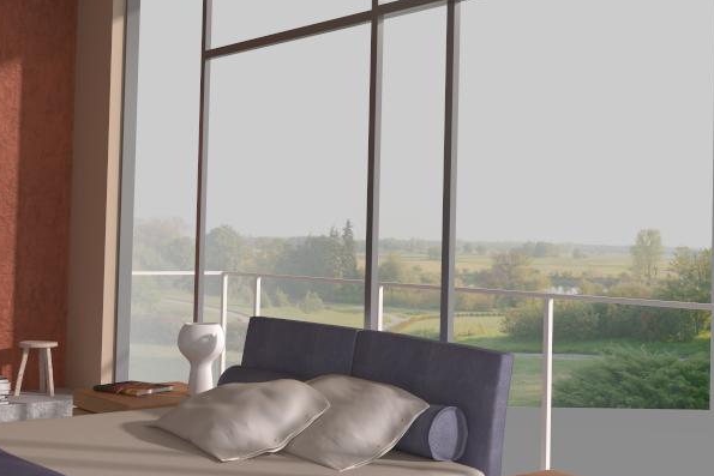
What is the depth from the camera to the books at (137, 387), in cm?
517.8
